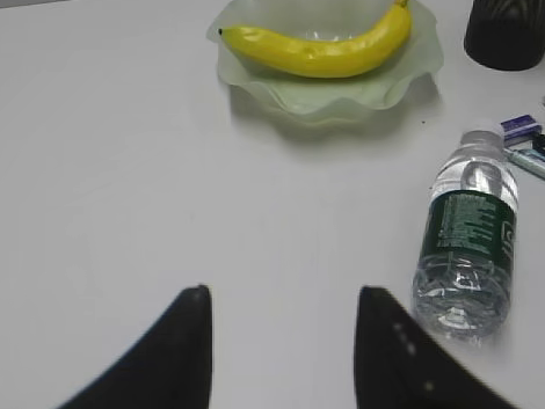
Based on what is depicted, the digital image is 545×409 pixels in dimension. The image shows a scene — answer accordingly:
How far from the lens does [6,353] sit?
390mm

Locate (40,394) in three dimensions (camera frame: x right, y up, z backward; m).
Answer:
(-0.148, -0.120, -0.371)

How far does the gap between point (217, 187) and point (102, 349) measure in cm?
15.8

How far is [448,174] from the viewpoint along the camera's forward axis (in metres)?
0.42

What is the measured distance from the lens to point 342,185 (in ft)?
1.56

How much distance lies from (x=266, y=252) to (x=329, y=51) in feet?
0.71

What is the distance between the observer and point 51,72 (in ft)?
1.94

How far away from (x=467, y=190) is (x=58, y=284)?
11.81 inches

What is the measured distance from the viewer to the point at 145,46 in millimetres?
616

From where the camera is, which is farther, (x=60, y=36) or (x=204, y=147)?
(x=60, y=36)

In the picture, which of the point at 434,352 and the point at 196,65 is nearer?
the point at 434,352

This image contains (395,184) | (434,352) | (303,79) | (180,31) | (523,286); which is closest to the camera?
(434,352)

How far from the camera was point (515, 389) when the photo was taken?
1.192ft

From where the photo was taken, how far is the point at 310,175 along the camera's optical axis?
48.4 centimetres

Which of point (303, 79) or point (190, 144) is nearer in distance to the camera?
point (190, 144)

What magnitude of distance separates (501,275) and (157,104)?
0.35 meters

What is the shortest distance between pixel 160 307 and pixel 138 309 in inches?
0.61

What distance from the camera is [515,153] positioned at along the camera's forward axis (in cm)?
47.9

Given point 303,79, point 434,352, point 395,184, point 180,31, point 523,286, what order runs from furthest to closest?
point 180,31, point 303,79, point 395,184, point 523,286, point 434,352

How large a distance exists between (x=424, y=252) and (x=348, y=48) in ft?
0.79

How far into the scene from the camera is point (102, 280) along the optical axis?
0.42 metres

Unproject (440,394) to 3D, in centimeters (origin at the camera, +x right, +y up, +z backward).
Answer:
(2.3, -2.6, -8.0)

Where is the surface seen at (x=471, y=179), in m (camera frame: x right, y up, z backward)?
(0.139, 0.018, -0.400)
